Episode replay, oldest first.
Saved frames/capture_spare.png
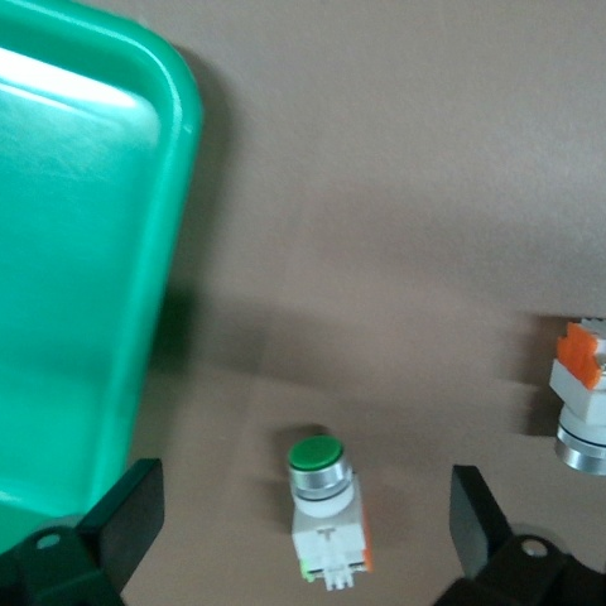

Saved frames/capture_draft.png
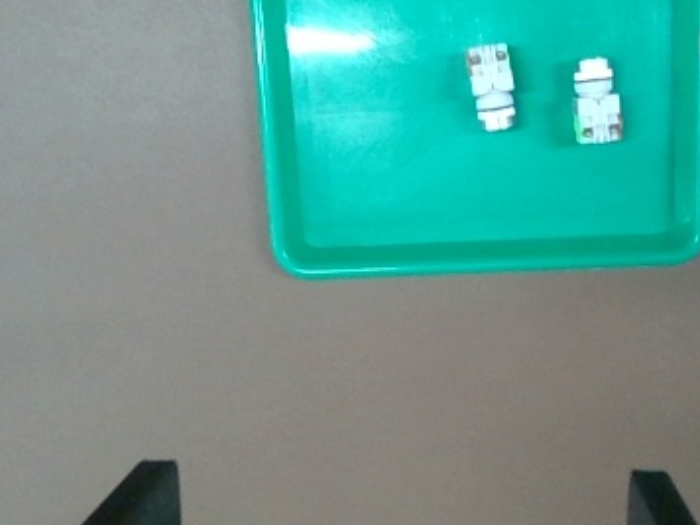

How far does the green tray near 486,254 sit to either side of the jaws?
About 3.6 centimeters right.
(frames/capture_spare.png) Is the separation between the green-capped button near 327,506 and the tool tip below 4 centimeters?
no
